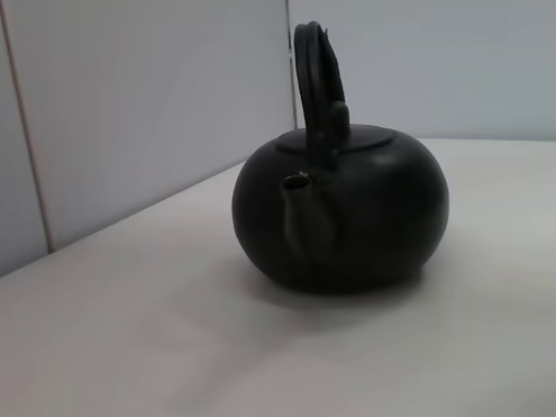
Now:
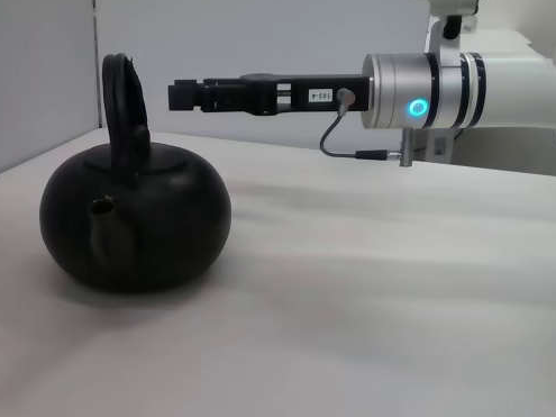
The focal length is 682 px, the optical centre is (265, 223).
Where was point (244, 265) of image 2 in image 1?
[466, 264]
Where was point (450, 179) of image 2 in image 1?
out of view
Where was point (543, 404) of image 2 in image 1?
out of view
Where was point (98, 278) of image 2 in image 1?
[295, 275]
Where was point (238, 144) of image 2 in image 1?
[447, 142]
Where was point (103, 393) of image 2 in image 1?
[305, 404]
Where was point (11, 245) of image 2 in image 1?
[207, 249]
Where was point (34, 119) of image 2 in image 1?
[230, 129]
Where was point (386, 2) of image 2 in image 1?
out of view
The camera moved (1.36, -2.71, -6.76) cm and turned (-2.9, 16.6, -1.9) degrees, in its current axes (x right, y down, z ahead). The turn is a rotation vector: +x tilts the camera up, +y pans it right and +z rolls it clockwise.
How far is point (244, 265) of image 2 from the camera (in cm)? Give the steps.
Same point in image 1: (466, 264)
Lens distortion: small
Corrected for the turn = (466, 264) rotated by (2.9, -16.6, 1.9) degrees = (262, 231)
Disparity in y = 231 - 265 = -34 px
Pixels from centre = 231 - 223 = 8 px
Depth = (focal length * move down - pixels from centre * move ahead) / disparity = (682 * (-2.71) - 8 * (-6.76)) / (-34) = (-1848.22 - (-54.08)) / (-34) = -1794.14 / (-34) = 52.8 cm
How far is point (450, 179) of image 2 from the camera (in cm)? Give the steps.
Same point in image 1: out of view, so can't triangulate
Depth by eye: about 73.8 cm
